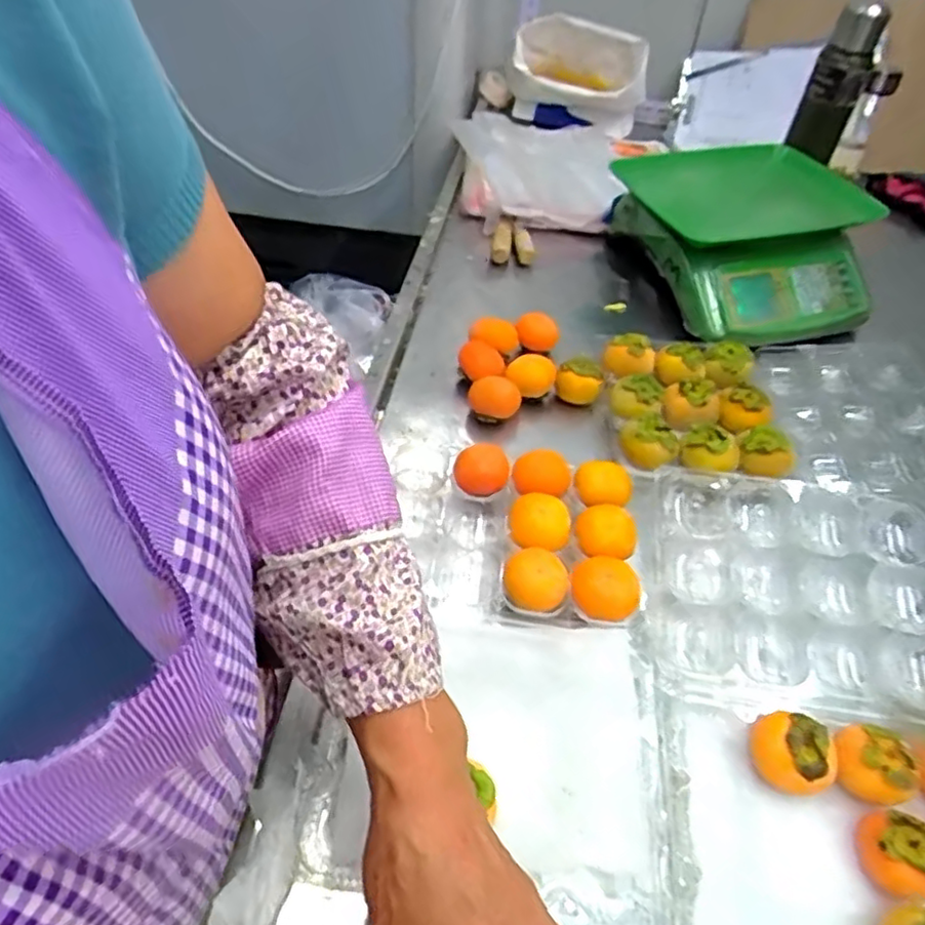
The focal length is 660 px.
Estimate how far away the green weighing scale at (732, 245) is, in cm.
83.2
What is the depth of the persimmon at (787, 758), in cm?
42.5
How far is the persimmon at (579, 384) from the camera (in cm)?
69.0
